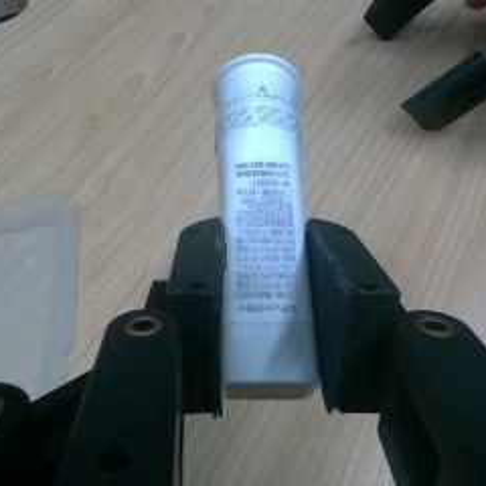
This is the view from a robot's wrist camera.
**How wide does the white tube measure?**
19 millimetres

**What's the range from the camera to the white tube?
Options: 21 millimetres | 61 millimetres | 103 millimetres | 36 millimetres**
103 millimetres

